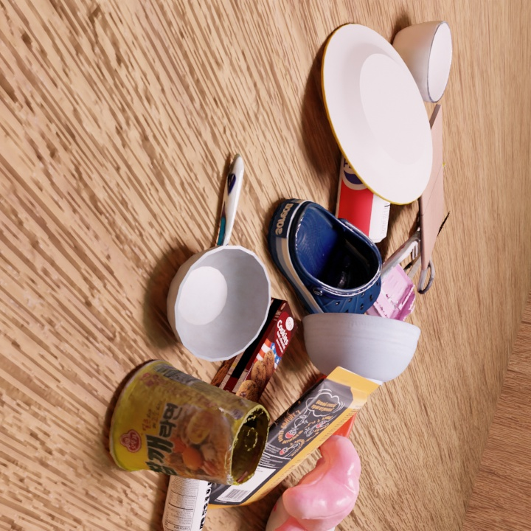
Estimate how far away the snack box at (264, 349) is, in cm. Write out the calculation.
Opposite edges: (286, 301), (233, 393)
True size ≈ 11.6 cm
Apparent size = √((286 - 233)² + (393 - 301)²) = 106 px
Focal length ≈ 680 px
Depth = focal length × true size / apparent size = 680 × 11.6 / 106 = 74.4 cm
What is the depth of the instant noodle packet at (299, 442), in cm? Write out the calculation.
Opposite edges: (213, 507), (359, 375)
True size ≈ 22.0 cm
Apparent size = √((359 - 213)² + (507 - 375)²) = 197 px
Depth = focal length × true size / apparent size = 680 × 22.0 / 197 = 75.9 cm
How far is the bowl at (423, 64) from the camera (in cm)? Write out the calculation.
Opposite edges: (427, 21), (427, 102)
True size ≈ 11.8 cm
Apparent size = 102 - 21 = 81 px
Depth = focal length × true size / apparent size = 680 × 11.8 / 81 = 99.1 cm
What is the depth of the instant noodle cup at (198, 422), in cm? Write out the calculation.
Opposite edges: (109, 422), (269, 422)
True size ≈ 13.8 cm
Apparent size = 269 - 109 = 160 px
Depth = focal length × true size / apparent size = 680 × 13.8 / 160 = 58.6 cm
